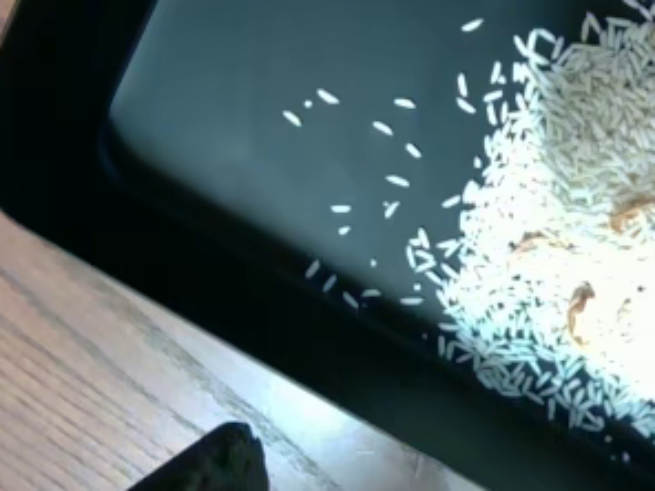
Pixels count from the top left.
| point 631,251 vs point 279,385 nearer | Point 631,251. |
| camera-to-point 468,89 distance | 206 millimeters. |
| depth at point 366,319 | 229 millimeters. |
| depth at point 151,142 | 238 millimeters. |
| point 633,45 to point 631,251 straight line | 60 millimeters. |
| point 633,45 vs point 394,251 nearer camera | Point 633,45. |
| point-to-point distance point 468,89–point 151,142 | 100 millimeters. |
